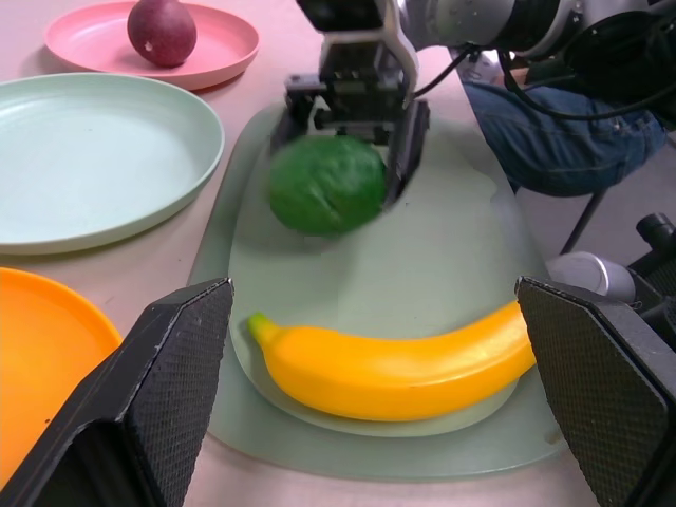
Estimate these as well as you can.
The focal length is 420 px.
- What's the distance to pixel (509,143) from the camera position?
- 84.2 cm
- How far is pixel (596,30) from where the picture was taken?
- 28.1 cm
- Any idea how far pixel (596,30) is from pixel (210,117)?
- 27.8 cm
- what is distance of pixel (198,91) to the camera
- 37.1 cm
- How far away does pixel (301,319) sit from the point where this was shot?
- 21.0 cm
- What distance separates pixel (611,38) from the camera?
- 28.3 cm
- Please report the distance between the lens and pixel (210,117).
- 30.7 cm
